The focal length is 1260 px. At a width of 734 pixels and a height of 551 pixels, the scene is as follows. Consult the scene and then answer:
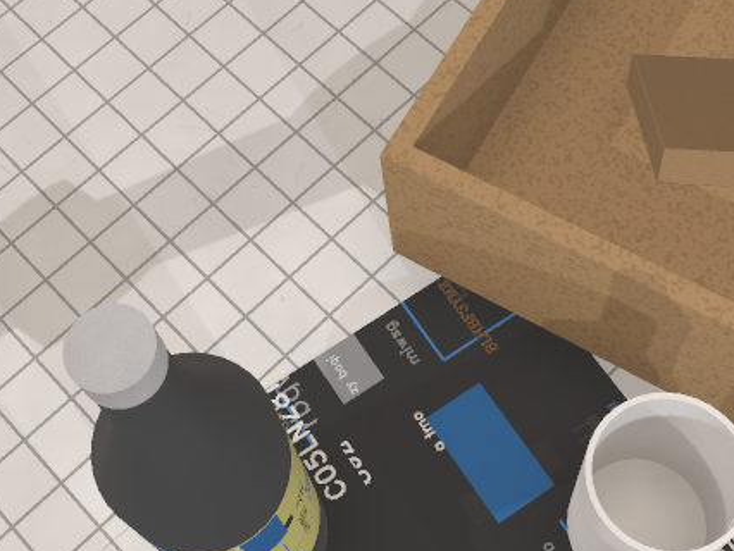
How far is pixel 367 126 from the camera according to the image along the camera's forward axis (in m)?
0.765

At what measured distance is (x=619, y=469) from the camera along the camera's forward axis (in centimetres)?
66.9

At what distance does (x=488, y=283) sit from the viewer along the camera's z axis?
0.693 metres

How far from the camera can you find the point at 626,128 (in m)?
0.748

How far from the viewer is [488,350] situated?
2.310 ft

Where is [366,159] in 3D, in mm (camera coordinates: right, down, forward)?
(-1, -70, 757)

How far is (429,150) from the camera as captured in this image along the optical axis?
654 mm

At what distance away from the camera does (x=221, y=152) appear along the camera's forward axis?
2.514 feet

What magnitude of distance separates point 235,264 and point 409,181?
5.92 inches

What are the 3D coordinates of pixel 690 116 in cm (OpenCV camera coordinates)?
(17.2, -8.5, 66.6)

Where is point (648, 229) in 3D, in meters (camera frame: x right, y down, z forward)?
(0.162, -0.026, 0.722)

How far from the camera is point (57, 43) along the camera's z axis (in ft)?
2.643

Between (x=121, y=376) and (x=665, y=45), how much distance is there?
0.488m

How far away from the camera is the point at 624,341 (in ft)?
2.161
